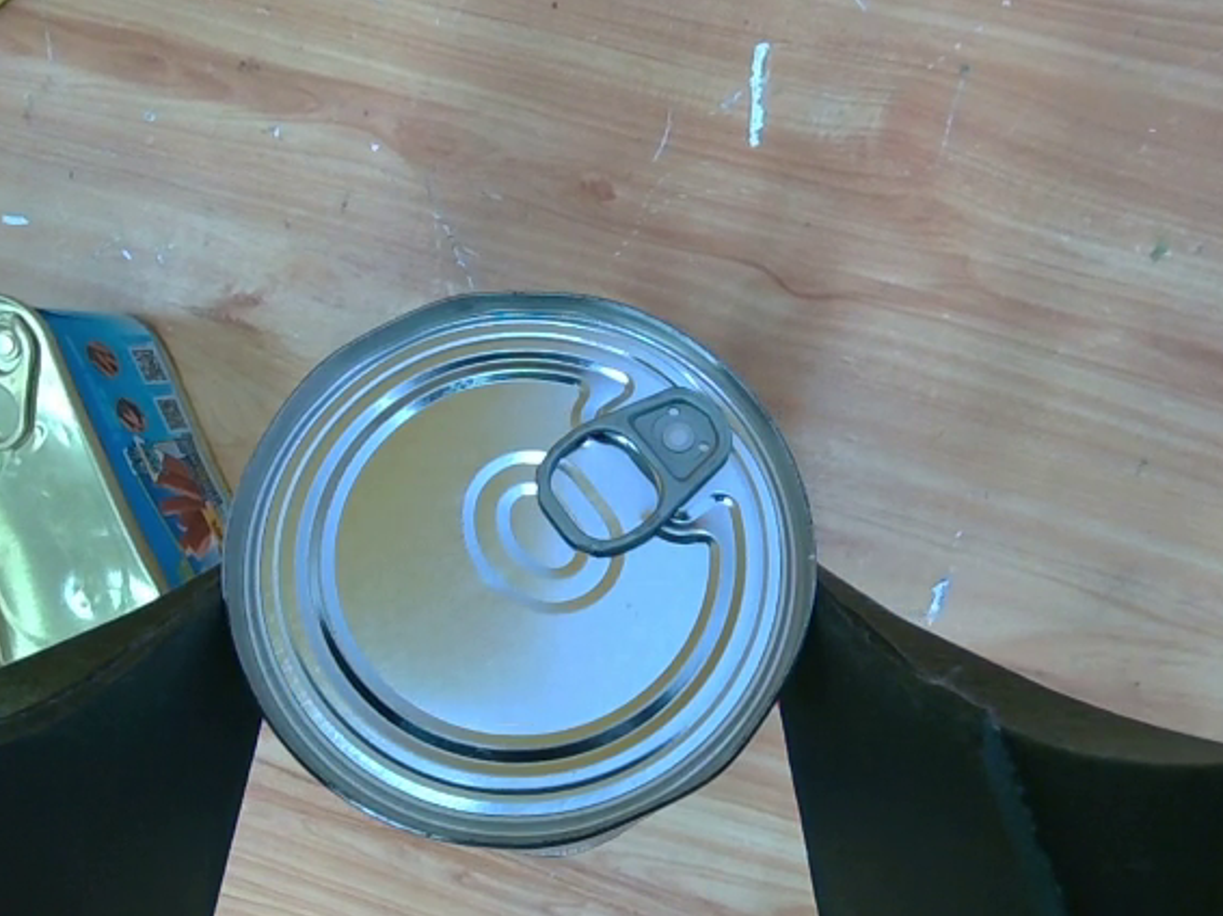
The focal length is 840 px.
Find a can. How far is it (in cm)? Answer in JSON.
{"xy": [521, 569], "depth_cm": 11.6}
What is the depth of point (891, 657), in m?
0.09
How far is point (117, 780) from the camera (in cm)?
9.1
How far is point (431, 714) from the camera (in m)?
0.11
